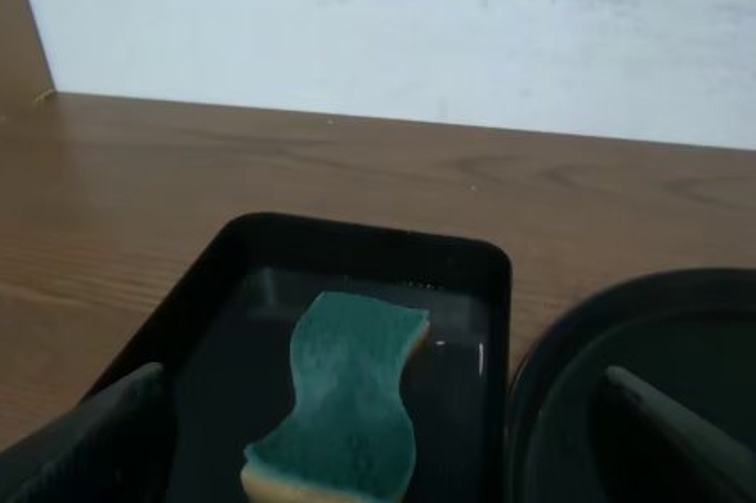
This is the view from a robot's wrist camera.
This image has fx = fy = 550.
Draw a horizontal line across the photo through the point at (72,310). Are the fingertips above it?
No.

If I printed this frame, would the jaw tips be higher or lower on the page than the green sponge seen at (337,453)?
The jaw tips are higher in the frame.

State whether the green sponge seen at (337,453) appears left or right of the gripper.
Confirmed: left.

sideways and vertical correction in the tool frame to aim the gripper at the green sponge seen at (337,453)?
It's 1.9 centimetres left and 12.7 centimetres down in the gripper's frame.

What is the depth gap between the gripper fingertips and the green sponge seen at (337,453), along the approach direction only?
About 9.1 centimetres, forward only.

